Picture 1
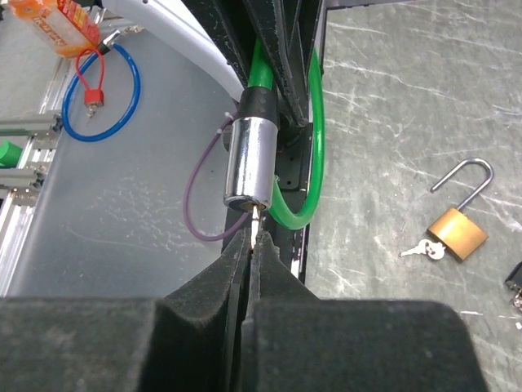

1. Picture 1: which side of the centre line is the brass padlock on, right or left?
right
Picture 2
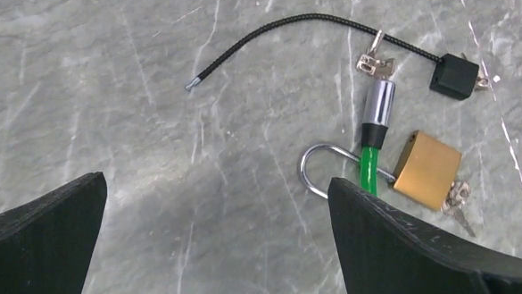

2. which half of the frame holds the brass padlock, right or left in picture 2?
right
